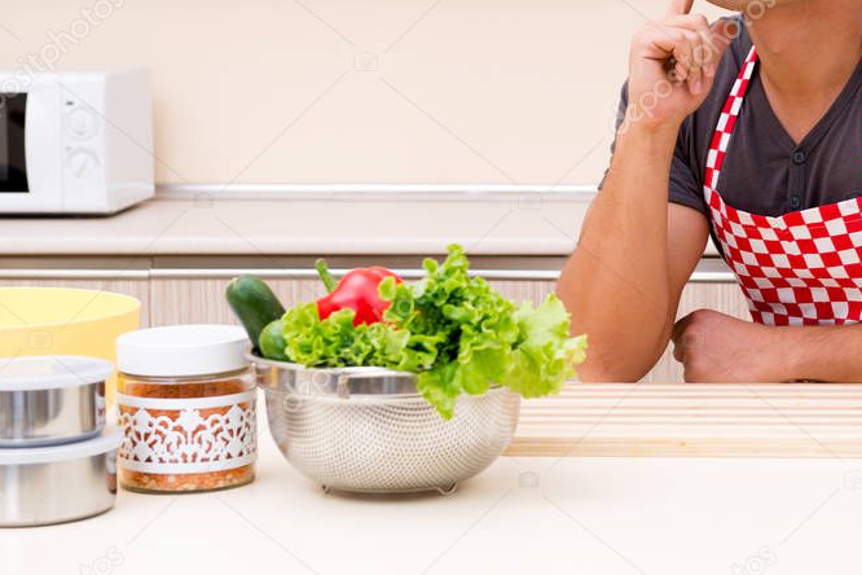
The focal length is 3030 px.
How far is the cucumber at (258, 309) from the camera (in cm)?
256.3
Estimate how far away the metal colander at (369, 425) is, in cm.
248.4
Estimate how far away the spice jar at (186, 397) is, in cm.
253.8
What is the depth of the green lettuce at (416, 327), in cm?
247.4
